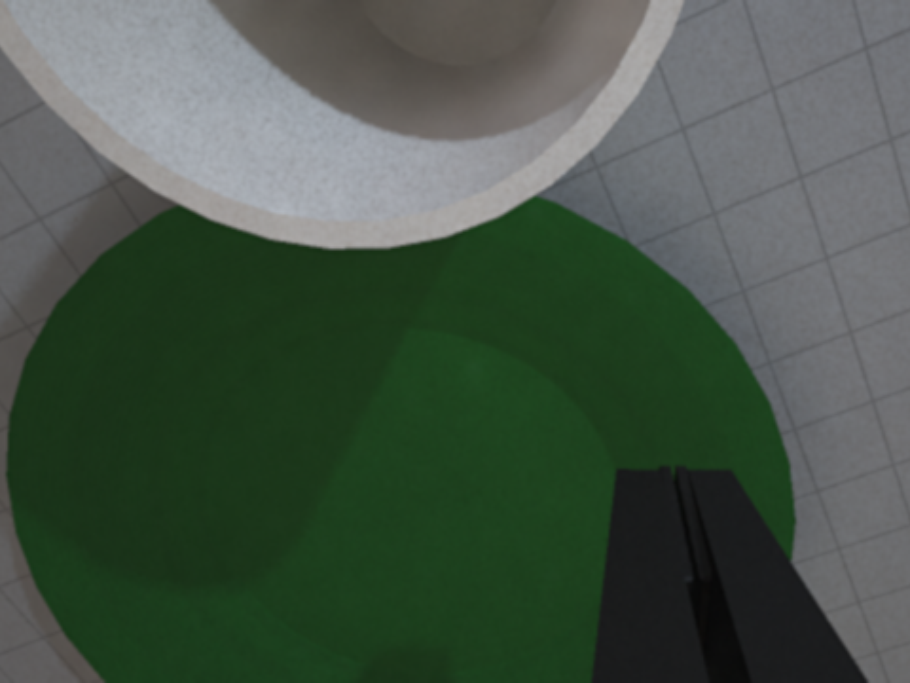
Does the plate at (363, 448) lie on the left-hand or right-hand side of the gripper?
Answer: Should be left.
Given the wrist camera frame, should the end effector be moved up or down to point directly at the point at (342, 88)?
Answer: That's a move up.
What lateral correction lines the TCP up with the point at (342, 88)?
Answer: Roughly 0.052 m left.
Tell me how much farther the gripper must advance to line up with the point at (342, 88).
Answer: Something like 0.032 m.
